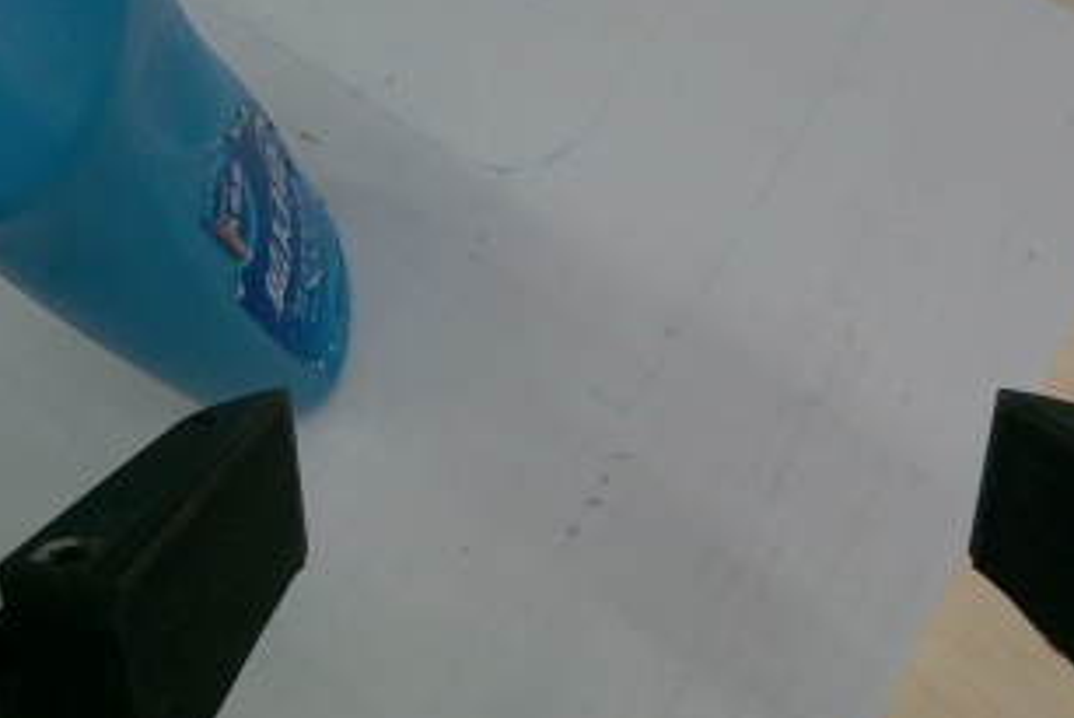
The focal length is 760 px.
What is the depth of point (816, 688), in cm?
24.5
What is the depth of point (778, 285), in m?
0.28
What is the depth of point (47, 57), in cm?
11.6
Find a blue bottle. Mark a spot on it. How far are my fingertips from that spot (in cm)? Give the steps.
Where the fingertips would meet: at (625, 422), depth: about 11.2 cm
Blue bottle: at (50, 131), depth: about 12.0 cm
Ahead = object depth - fingertip depth = 12.0 - 11.2 = 0.8 cm
Right of the fingertips: about -9.0 cm
Down from the fingertips: about -4.6 cm
Straight-line distance = sqrt(ahead^2 + right^2 + down^2) = sqrt(0.8^2 + (-9.0)^2 + (-4.6)^2) = 10.1 cm
